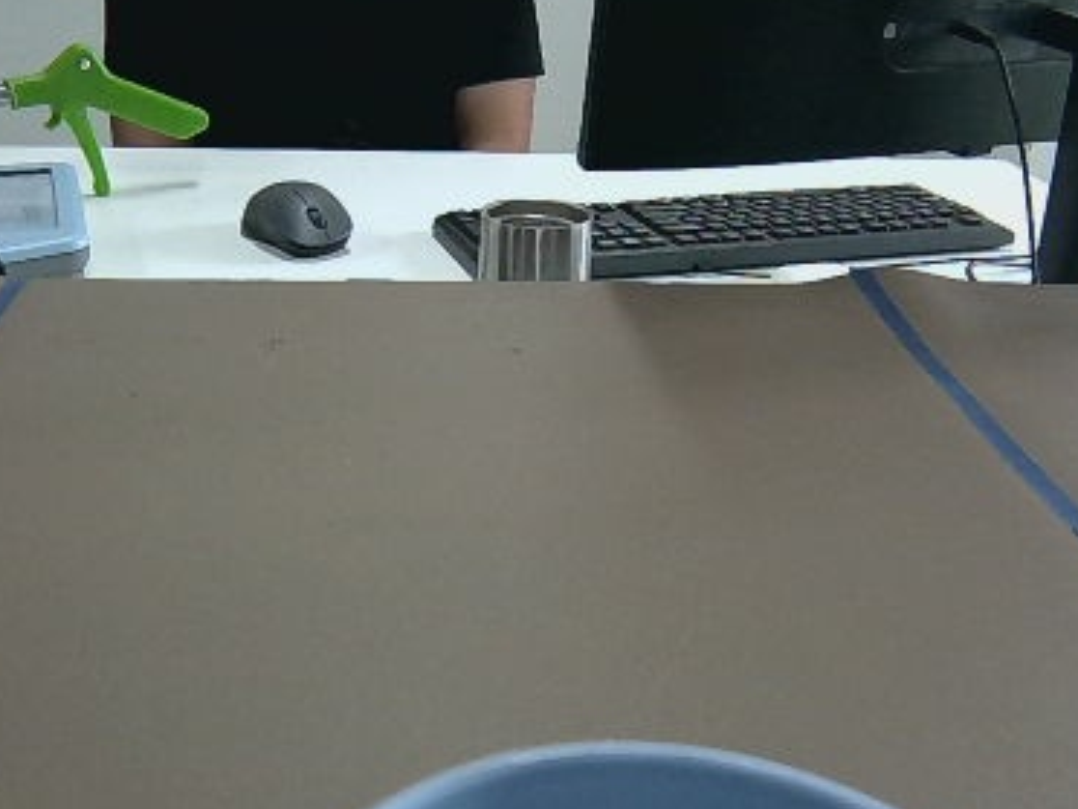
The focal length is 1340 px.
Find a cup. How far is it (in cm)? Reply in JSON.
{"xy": [534, 242], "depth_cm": 67.2}
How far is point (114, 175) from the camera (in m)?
1.19
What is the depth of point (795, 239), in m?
1.02
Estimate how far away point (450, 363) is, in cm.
54.7
